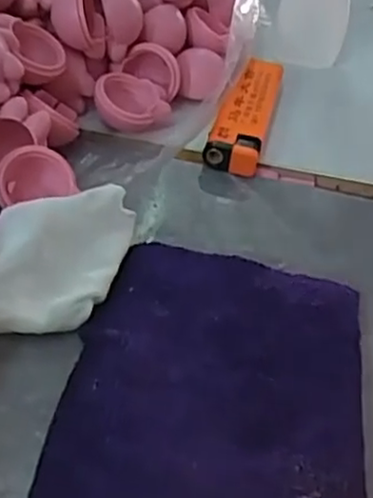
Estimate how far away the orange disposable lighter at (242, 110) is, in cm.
31.3
